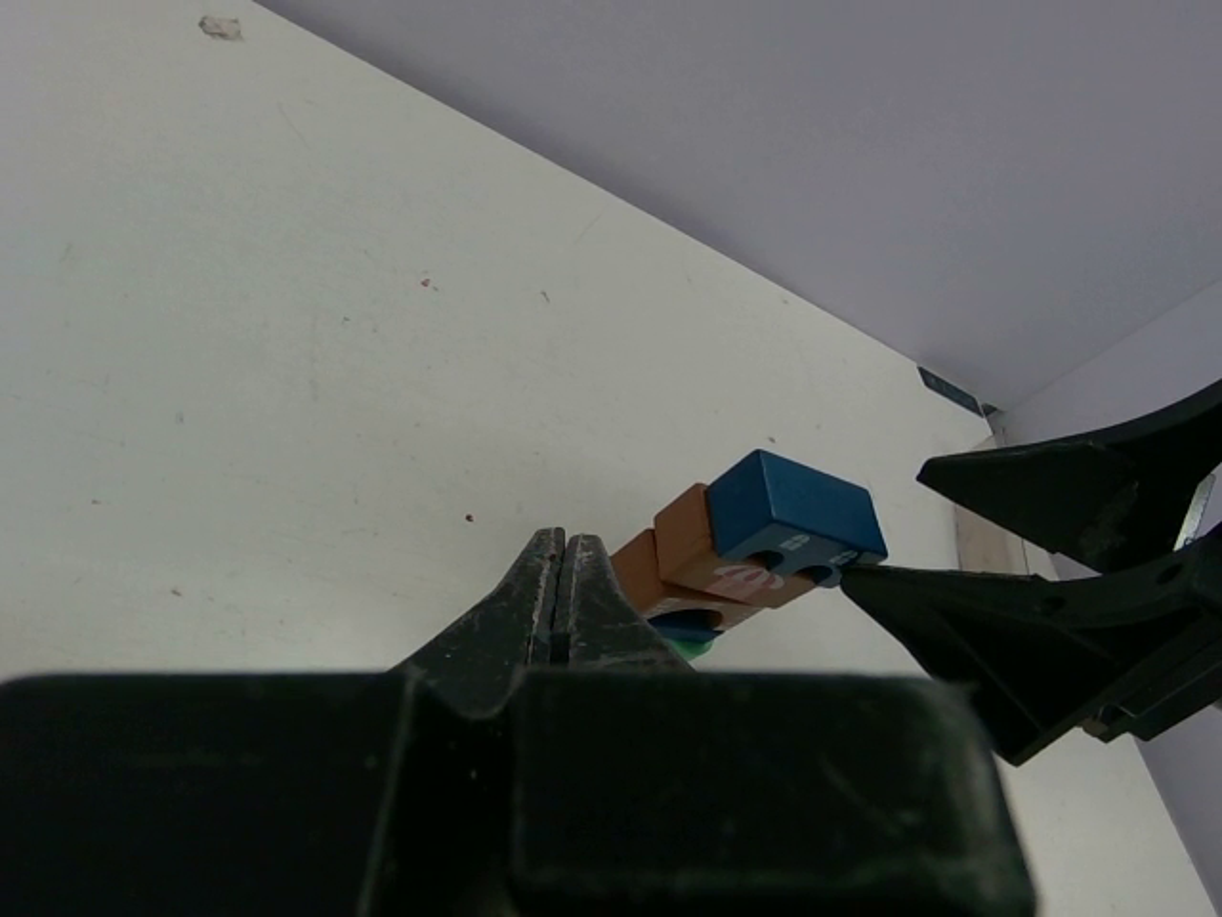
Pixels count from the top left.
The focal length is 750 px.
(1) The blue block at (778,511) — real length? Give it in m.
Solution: 0.067 m.
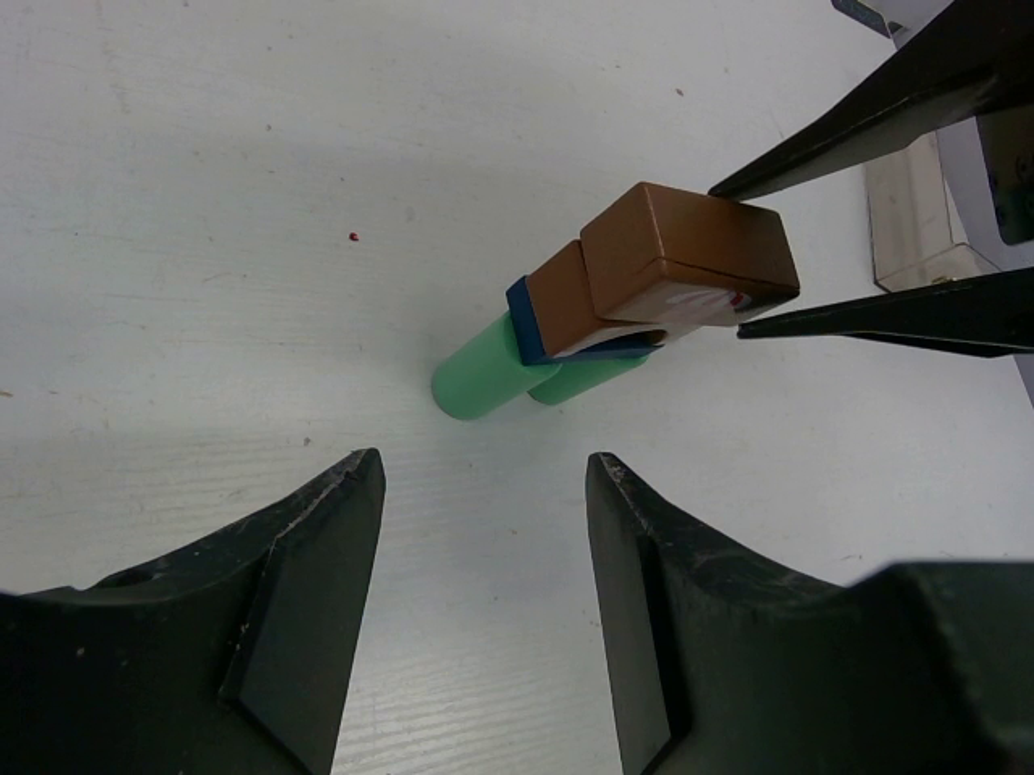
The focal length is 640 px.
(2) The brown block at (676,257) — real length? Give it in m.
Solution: 0.065 m.
